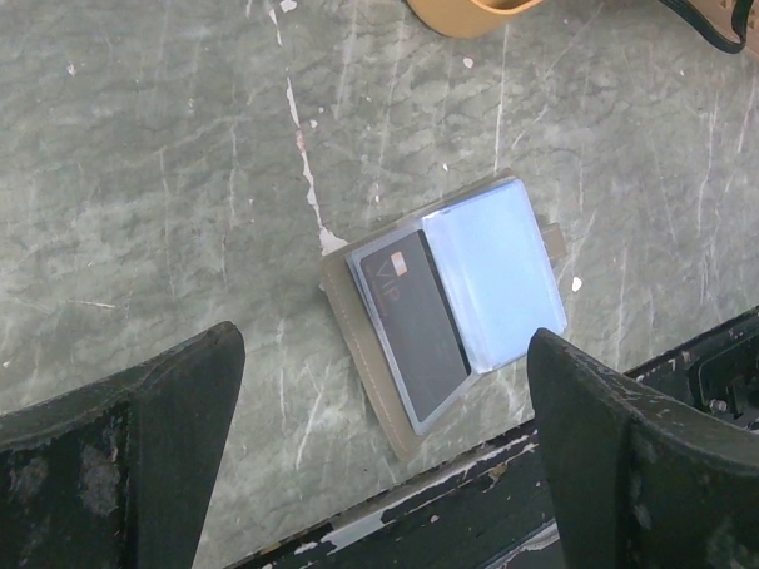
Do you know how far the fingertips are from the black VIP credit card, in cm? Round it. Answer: About 11cm.
